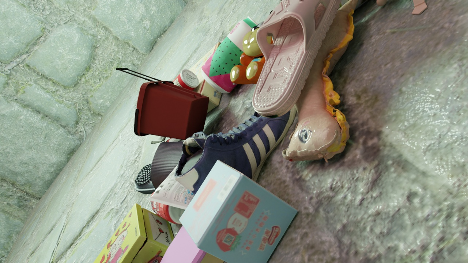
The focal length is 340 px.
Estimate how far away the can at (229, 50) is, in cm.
76.1
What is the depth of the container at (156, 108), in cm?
74.7
